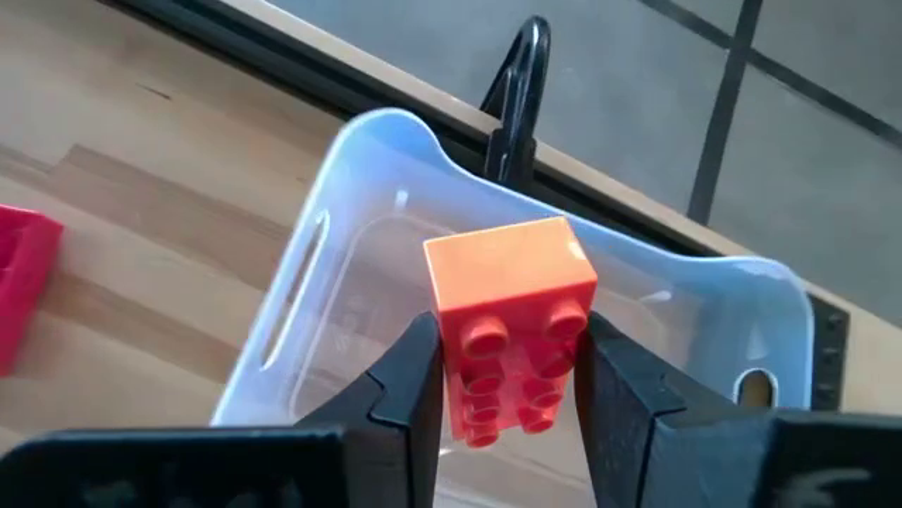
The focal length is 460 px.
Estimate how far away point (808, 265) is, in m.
1.479
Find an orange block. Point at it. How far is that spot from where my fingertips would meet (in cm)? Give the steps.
Where the fingertips would meet: at (505, 333), depth ≈ 10.9 cm
Orange block: at (515, 280), depth ≈ 8.6 cm
Ahead = object depth - fingertip depth = 8.6 - 10.9 = -2.3 cm
Right of the fingertips ≈ 0.0 cm
Down from the fingertips ≈ -1.4 cm
Straight-line distance = sqrt(ahead^2 + right^2 + down^2) = sqrt((-2.3)^2 + 0.0^2 + (-1.4)^2) = 2.7 cm
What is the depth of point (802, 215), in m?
1.529
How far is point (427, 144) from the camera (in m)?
0.178
